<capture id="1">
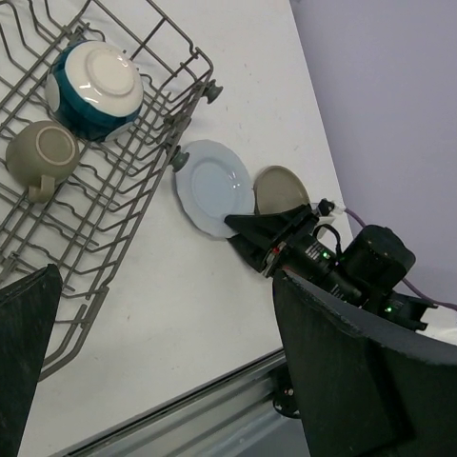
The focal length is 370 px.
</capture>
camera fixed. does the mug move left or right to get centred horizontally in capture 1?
right
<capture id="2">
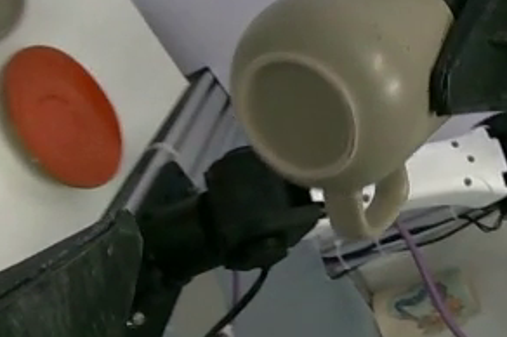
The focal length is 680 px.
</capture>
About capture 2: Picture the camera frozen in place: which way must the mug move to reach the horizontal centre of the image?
left
